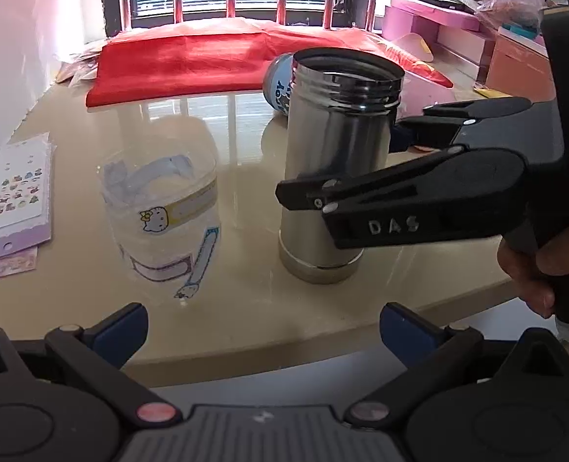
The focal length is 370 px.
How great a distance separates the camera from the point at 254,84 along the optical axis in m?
0.525

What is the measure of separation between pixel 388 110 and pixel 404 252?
0.144 meters

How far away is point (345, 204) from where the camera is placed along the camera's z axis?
0.490ft

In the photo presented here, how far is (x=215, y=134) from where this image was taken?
0.413m

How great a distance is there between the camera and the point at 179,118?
1.451ft

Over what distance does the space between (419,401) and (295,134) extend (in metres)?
0.161

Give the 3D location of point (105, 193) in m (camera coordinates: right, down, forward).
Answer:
(-0.097, -0.020, 0.182)

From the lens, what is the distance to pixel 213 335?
224 mm

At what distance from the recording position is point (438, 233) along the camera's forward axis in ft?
0.416

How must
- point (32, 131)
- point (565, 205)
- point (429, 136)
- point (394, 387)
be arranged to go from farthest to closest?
1. point (32, 131)
2. point (429, 136)
3. point (565, 205)
4. point (394, 387)

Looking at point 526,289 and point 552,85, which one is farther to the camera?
point 552,85

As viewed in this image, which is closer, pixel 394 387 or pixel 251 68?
pixel 394 387

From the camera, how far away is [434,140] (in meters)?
0.207

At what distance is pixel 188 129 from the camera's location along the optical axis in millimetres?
420

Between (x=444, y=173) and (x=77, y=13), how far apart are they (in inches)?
38.48

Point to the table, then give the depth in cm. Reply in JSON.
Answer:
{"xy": [247, 320], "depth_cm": 23.5}

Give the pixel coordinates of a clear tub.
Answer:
[162,213]

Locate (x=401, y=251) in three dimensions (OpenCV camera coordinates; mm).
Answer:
(96, 17, 291)

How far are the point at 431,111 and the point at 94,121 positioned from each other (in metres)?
0.423
